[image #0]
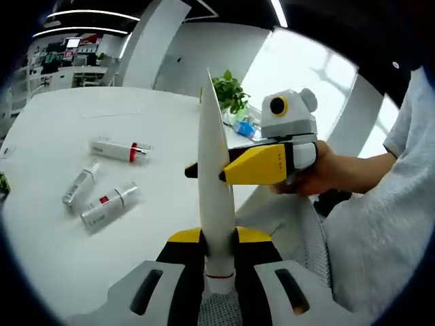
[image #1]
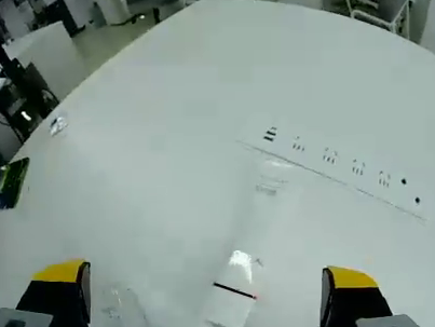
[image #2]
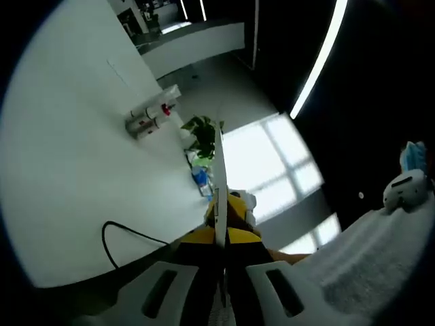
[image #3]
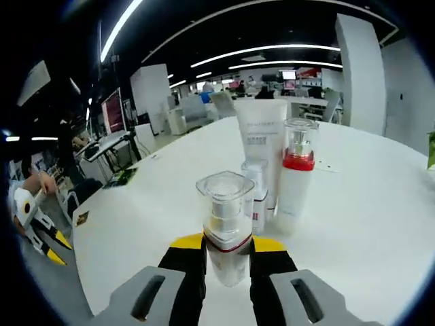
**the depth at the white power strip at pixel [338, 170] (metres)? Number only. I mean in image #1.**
0.26

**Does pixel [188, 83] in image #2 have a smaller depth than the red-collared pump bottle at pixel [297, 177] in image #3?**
no

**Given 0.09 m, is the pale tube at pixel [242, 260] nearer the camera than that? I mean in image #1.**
no

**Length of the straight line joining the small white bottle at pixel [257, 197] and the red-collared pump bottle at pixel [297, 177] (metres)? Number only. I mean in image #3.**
0.05

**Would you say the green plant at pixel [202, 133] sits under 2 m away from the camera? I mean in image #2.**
yes

